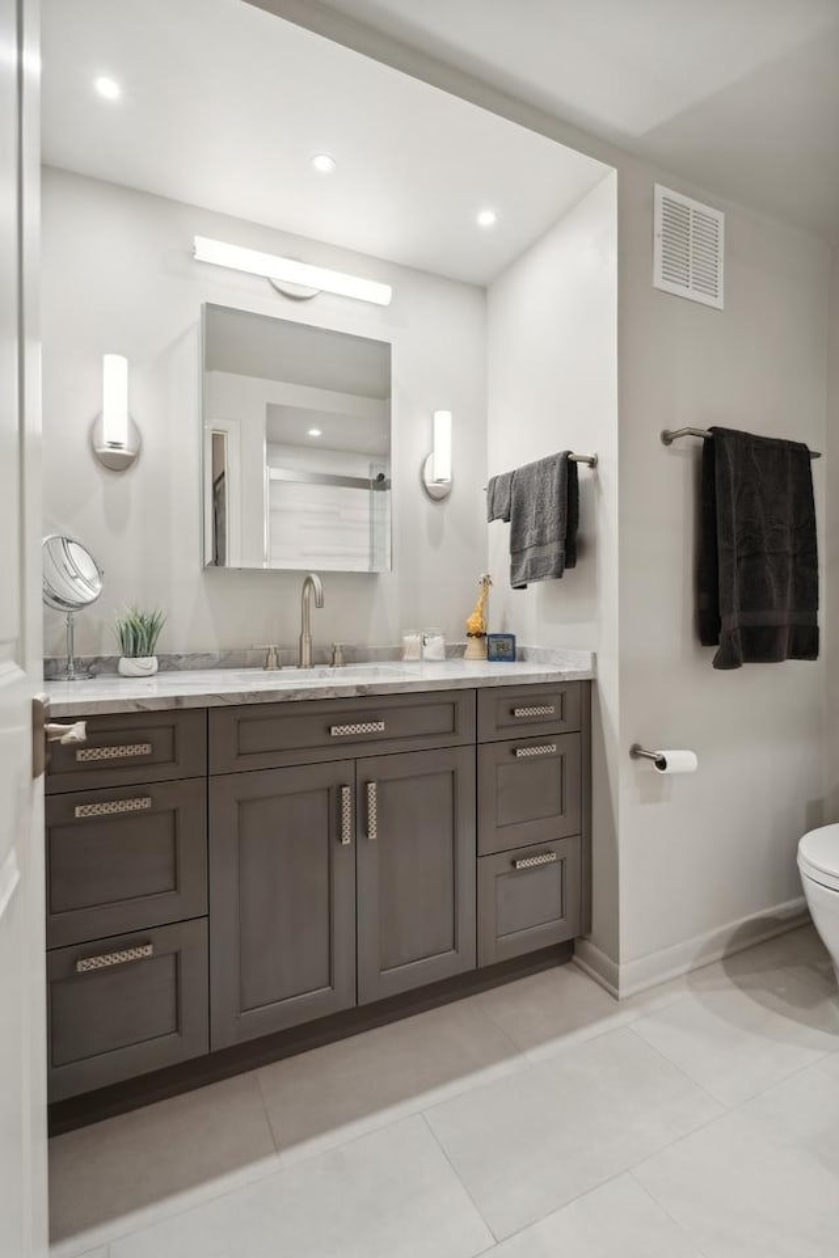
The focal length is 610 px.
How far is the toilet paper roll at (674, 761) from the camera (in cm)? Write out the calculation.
Edges: (656, 762), (698, 761)
Actual size ≈ 12.4 cm
Size in the image = sqrt((698 - 656)^2 + (762 - 761)^2) = 42 px
Depth = focal length * actual size / size in the image = 610 * 12.4 / 42 = 180.1 cm
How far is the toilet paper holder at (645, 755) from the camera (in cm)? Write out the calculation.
Edges: (629, 748), (667, 764)
Actual size ≈ 12.3 cm
Size in the image = sqrt((667 - 629)^2 + (764 - 748)^2) = 41 px
Depth = focal length * actual size / size in the image = 610 * 12.3 / 41 = 183.0 cm
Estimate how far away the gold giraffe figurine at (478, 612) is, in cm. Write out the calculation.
Edges: (483, 575), (478, 660)
Actual size ≈ 32.8 cm
Size in the image = sqrt((483 - 478)^2 + (660 - 575)^2) = 85 px
Depth = focal length * actual size / size in the image = 610 * 32.8 / 85 = 235.4 cm
